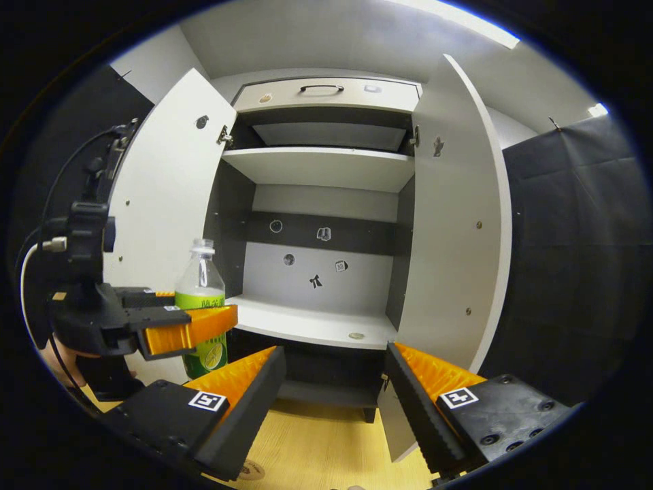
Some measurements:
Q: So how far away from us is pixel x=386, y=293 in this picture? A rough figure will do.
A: 64 centimetres
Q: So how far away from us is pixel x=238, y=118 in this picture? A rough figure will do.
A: 49 centimetres
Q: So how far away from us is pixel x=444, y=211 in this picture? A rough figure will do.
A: 27 centimetres
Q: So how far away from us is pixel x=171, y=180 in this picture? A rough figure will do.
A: 32 centimetres
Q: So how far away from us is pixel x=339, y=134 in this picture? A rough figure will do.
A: 60 centimetres
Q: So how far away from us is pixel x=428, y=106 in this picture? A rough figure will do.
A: 31 centimetres
